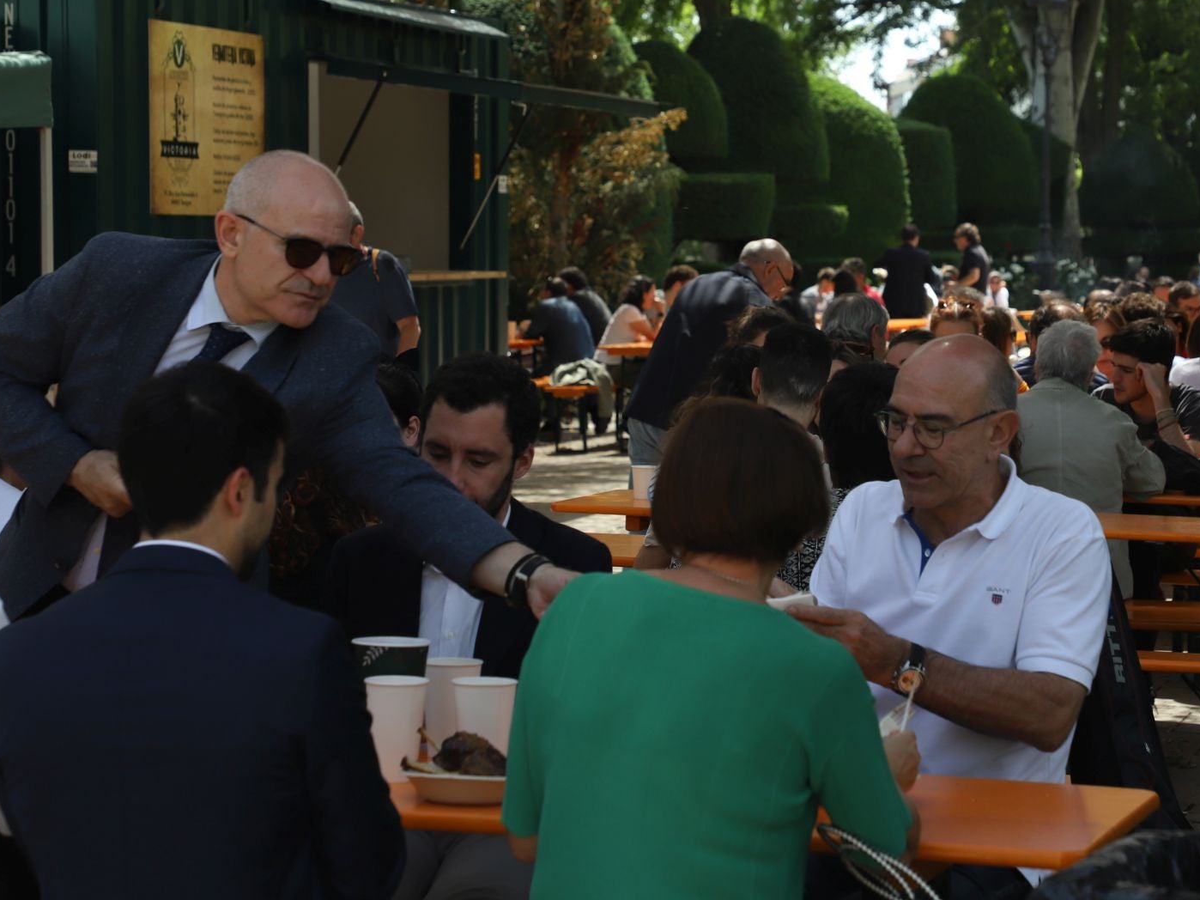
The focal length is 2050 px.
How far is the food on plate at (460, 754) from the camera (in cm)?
341.0
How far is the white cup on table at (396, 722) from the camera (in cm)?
342.8
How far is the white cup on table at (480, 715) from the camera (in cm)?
348.0
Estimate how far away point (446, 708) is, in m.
3.557
